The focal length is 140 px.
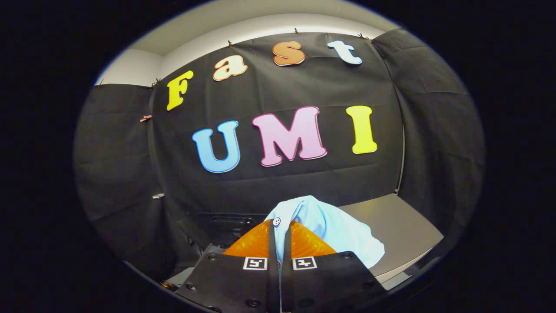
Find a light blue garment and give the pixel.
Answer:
(334, 226)

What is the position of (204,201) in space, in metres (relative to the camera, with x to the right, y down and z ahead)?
(-0.543, 0.317, 0.860)

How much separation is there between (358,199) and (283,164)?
533 millimetres

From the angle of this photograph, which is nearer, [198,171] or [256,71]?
[256,71]

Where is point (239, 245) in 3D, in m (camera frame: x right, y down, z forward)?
(-0.031, 0.070, 0.084)

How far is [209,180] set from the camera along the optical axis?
827 millimetres

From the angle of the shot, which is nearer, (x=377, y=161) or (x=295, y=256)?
(x=295, y=256)

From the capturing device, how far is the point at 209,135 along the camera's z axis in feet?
2.566

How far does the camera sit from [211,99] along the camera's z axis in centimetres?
74.6

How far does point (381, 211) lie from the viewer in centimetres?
30.3

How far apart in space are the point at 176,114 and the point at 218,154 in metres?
0.531

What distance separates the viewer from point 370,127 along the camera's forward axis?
0.693 meters

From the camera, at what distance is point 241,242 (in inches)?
3.48

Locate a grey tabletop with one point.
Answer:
(399,226)

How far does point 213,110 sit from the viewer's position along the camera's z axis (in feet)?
2.482

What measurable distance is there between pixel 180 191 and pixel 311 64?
135.8 cm

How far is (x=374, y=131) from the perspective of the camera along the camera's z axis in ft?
2.279

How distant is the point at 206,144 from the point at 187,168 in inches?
10.33

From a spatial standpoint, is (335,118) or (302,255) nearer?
(302,255)
